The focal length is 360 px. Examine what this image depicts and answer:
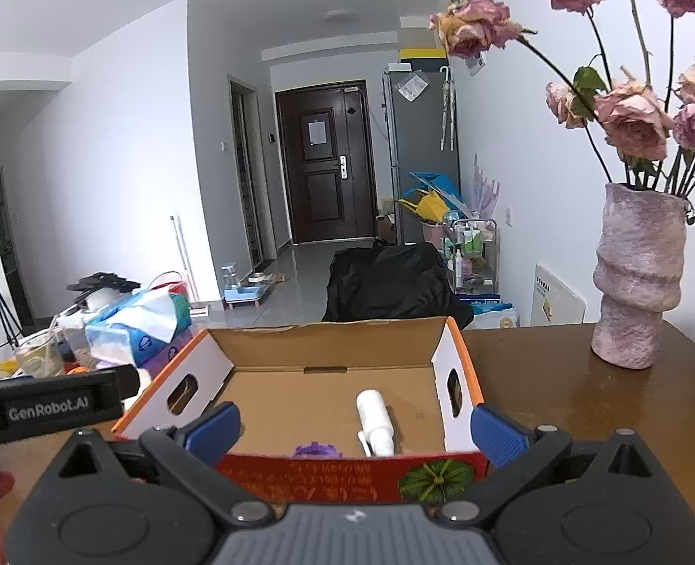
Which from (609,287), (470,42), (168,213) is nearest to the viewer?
(470,42)

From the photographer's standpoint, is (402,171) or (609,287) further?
(402,171)

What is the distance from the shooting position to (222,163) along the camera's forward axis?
2.950 metres

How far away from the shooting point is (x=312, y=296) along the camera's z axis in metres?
2.940

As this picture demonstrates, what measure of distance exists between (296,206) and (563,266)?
4.033 metres

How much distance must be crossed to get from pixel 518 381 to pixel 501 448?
1.122ft

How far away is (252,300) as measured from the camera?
284.6cm

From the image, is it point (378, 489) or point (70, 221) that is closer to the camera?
point (378, 489)

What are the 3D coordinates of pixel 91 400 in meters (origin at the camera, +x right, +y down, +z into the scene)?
(-0.101, 0.043, 0.109)

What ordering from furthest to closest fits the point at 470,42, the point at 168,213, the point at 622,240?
1. the point at 168,213
2. the point at 622,240
3. the point at 470,42

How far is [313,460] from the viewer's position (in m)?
0.230

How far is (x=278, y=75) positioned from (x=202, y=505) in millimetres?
5007

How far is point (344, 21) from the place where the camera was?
10.628 ft

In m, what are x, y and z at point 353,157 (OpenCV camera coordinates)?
(0.068, -1.634, 4.496)

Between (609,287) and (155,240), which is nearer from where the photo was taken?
(609,287)

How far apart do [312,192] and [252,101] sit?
1.492m

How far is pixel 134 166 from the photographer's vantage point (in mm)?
2476

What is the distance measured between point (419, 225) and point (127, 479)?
292.0cm

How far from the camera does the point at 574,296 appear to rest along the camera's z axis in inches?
39.62

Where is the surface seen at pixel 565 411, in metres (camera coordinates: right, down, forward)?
(0.244, 0.138, 0.328)

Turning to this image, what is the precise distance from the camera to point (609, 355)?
1.280 feet

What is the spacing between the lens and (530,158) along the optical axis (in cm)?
131.7

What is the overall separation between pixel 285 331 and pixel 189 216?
2.511m
